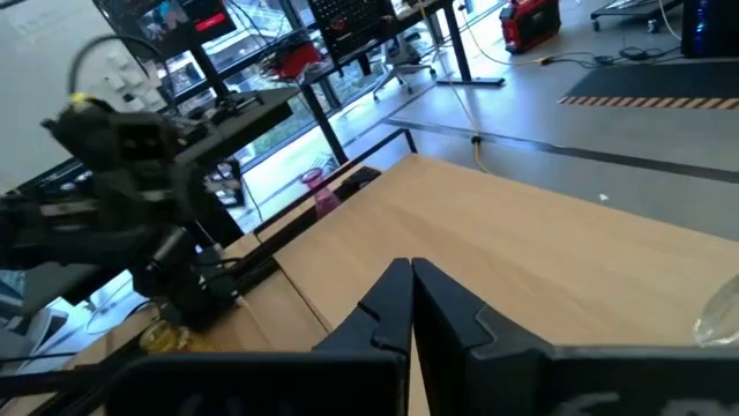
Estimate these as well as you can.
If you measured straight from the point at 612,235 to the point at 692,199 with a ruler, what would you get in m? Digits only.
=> 1.62
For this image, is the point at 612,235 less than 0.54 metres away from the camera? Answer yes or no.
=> yes
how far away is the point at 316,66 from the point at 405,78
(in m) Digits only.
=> 1.69
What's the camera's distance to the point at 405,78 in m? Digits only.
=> 3.88
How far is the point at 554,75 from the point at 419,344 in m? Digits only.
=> 3.09
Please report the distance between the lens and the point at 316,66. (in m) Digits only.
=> 2.40
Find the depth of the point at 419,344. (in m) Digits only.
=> 0.09
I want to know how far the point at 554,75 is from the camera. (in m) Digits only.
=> 2.71
